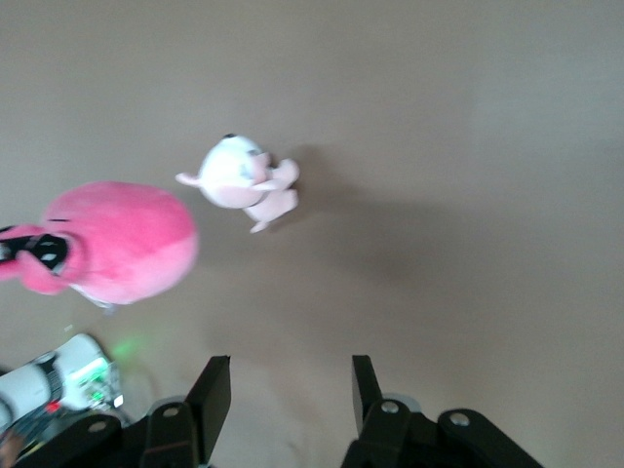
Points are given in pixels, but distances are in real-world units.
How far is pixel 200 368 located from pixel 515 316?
707 millimetres

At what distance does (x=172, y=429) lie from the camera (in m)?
0.11

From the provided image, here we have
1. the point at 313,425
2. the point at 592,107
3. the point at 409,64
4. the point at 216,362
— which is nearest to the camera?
the point at 216,362

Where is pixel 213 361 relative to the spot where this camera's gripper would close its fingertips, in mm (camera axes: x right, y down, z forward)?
(-41, 4, 28)

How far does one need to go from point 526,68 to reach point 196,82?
576 mm

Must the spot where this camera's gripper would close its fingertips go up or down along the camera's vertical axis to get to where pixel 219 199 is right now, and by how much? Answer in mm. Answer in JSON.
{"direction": "up", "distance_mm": 115}

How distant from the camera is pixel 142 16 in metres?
0.76

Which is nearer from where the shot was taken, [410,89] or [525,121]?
[525,121]

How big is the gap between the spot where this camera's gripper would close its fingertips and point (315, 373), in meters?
0.65

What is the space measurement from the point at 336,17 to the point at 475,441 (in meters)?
0.65

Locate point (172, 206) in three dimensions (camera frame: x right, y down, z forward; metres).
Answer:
(-0.153, -0.032, 0.406)

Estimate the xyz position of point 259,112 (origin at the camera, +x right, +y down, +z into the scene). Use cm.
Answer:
(-10.1, -22.7, 69.7)

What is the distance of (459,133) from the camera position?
562mm

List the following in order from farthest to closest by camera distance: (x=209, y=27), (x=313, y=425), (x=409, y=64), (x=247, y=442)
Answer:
1. (x=247, y=442)
2. (x=313, y=425)
3. (x=209, y=27)
4. (x=409, y=64)

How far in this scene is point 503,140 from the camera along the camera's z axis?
53.9 cm

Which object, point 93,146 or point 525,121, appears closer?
point 525,121

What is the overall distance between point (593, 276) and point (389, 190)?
316 mm

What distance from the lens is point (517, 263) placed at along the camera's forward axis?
1.861 feet

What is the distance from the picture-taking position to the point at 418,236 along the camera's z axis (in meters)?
0.62

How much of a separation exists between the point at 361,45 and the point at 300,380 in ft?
2.12

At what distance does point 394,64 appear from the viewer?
1.904 ft

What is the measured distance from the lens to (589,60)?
0.48m

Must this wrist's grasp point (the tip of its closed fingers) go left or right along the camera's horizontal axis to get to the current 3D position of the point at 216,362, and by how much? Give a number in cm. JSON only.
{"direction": "left", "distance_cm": 3.7}

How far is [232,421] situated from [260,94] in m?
0.75

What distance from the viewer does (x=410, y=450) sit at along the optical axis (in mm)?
104

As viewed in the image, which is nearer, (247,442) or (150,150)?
(150,150)

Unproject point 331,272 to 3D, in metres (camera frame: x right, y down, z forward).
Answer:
(0.033, 0.069, 0.705)
